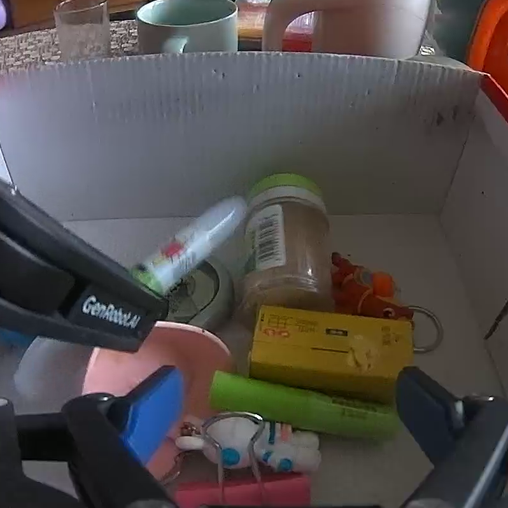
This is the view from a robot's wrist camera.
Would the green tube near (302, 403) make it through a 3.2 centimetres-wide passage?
Yes
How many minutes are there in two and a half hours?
150 minutes
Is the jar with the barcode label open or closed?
Closed
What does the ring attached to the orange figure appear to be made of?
The ring appears to be made of metal.
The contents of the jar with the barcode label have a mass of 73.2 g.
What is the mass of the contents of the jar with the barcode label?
The contents of the jar have a mass of 73.2 g.
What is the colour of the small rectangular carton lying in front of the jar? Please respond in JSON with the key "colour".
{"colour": "yellow"}
